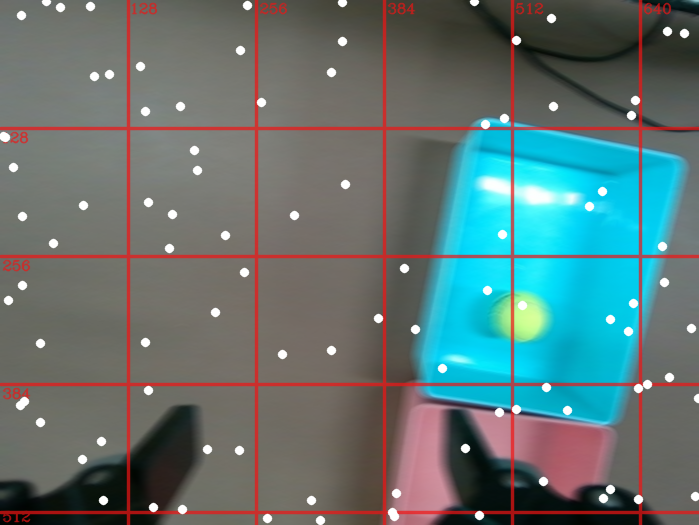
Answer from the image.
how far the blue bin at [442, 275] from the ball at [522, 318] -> 0.121 meters
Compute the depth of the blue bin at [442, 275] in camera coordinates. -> 0.487 meters
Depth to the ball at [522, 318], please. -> 0.517 meters
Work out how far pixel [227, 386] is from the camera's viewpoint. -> 0.583 meters
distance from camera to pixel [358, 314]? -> 0.576 meters
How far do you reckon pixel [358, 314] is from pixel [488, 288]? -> 0.181 meters
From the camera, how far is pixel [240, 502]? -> 0.602 meters
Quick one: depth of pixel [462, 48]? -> 0.540 meters
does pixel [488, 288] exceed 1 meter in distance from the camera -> no
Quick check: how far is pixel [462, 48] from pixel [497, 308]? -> 0.338 meters
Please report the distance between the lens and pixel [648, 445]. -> 0.605 meters
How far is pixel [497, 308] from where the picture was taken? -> 0.544 meters
